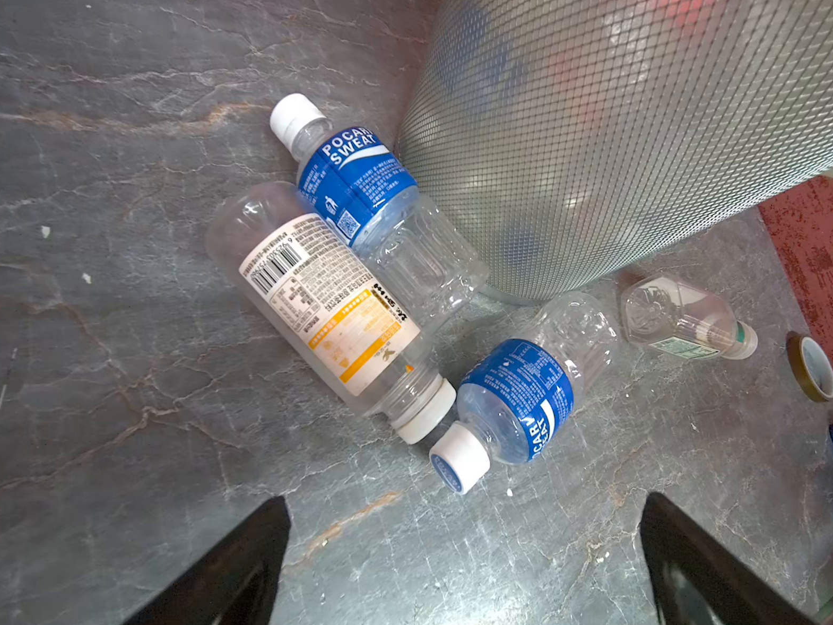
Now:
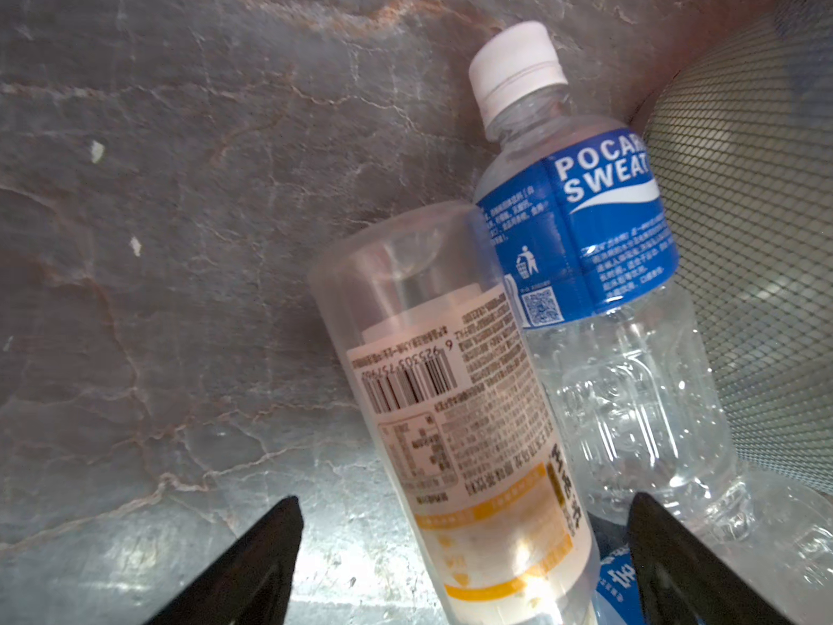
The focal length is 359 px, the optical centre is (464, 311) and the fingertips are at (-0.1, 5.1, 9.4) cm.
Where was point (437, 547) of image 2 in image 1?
[325, 353]
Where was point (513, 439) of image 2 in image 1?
[344, 278]
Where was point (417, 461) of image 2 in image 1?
[295, 306]
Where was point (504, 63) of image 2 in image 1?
[284, 116]
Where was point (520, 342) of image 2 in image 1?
[336, 238]
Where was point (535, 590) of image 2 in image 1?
[384, 350]
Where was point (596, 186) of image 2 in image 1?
[346, 153]
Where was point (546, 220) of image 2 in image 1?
[329, 178]
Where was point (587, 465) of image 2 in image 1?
[402, 293]
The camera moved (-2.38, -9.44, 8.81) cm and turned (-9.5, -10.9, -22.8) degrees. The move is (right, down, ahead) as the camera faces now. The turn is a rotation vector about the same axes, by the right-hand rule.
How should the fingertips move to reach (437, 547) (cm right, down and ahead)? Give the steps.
Same point in image 1: (325, 353)
Lens distortion: small
With the camera's turn undone = (325, 353) rotated by (9.5, 10.9, 22.8) degrees = (403, 253)
Parallax in y = 253 - 547 = -294 px
Pixels from centre = 253 - 311 = -58 px
Depth = (focal length × move down - pixels from centre × move ahead) / parallax = (359 × (-9.44) - (-58) × 8.81) / (-294) = (-3388.96 - (-510.98)) / (-294) = -2877.98 / (-294) = 9.8 cm
Right of the camera ≈ -0.7 cm
Down from the camera ≈ 6.0 cm
From the fingertips = (right, down, depth) - fingertips = (-0.7, 6.0, 9.8) - (-0.1, 5.1, 9.4) = (-0.6, 0.9, 0.4) cm
Would closing now pinch that exact spot? maybe
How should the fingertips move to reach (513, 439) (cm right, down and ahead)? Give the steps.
Same point in image 1: (344, 278)
Lens distortion: small
With the camera's turn undone = (344, 278) rotated by (9.5, 10.9, 22.8) degrees = (445, 189)
Parallax in y = 189 - 439 = -250 px
Pixels from centre = 189 - 311 = -122 px
Depth = (focal length × move down - pixels from centre × move ahead) / parallax = (359 × (-9.44) - (-122) × 8.81) / (-250) = (-3388.96 - (-1074.82)) / (-250) = -2314.14 / (-250) = 9.3 cm
Right of the camera ≈ 1.3 cm
Down from the camera ≈ 3.1 cm
From the fingertips = (right, down, depth) - fingertips = (1.3, 3.1, 9.3) - (-0.1, 5.1, 9.4) = (1.4, -2.0, -0.1) cm
Would closing now pinch that exact spot? no
